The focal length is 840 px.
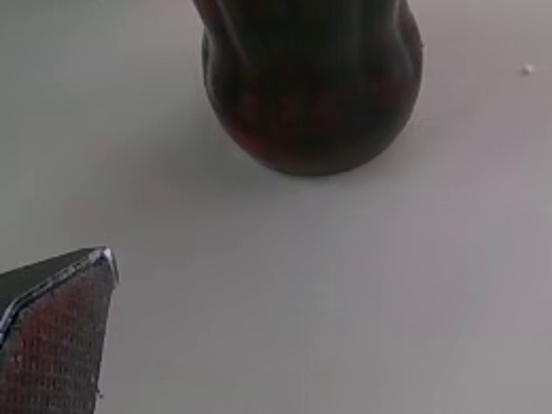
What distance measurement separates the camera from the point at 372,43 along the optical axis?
0.204m

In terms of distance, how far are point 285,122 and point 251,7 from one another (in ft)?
0.134

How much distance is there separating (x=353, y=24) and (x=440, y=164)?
0.057 metres

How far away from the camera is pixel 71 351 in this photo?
0.086 meters

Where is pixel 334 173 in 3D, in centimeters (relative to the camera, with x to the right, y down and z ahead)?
(1.6, -0.9, 23.2)

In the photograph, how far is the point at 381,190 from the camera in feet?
0.755

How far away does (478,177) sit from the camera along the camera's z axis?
0.751ft

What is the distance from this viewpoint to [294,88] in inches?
8.14

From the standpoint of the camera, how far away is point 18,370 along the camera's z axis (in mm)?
73

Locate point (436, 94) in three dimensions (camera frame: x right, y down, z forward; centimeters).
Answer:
(4.7, -3.3, 24.6)

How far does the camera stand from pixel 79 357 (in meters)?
0.089

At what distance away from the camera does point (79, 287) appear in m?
0.091

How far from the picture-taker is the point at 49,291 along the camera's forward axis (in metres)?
0.083

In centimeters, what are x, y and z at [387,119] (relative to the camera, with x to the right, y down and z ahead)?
(3.0, -2.3, 22.4)
